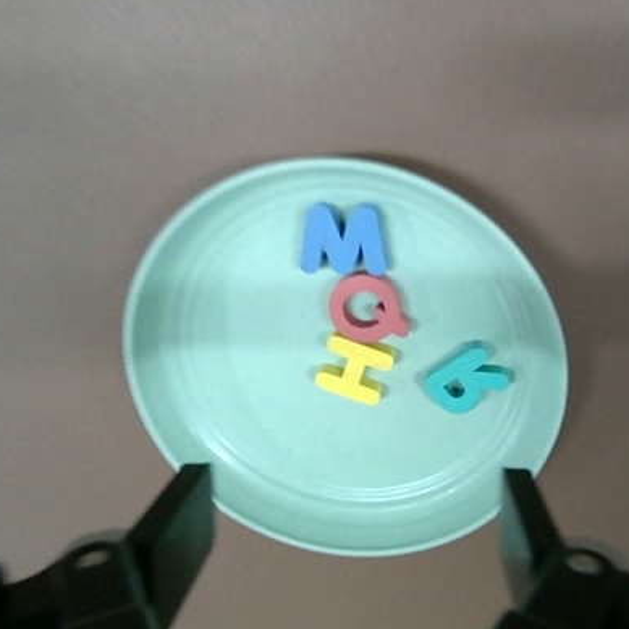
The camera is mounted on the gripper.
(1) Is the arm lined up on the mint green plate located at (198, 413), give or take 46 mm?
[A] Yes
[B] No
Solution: B
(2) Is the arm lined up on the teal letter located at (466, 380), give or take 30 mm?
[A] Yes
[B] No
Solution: B
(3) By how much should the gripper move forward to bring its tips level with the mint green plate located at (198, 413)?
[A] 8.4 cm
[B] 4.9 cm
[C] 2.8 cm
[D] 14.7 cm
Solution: D
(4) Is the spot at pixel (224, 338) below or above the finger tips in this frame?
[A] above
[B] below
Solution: A
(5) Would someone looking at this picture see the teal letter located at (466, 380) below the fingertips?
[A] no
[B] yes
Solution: A
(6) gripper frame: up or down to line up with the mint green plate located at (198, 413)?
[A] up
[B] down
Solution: B
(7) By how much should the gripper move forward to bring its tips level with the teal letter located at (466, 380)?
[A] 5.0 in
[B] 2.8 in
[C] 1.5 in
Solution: A
